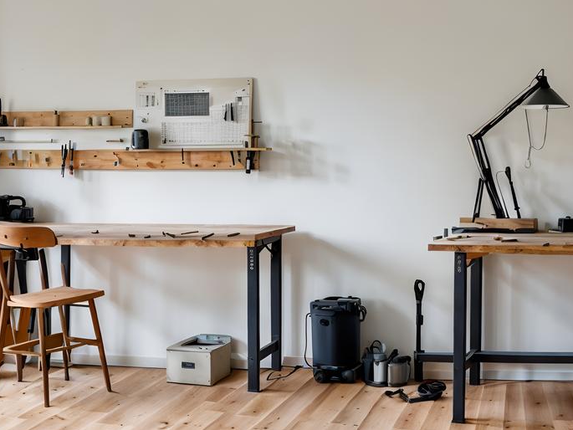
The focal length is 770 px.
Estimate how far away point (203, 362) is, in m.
4.289
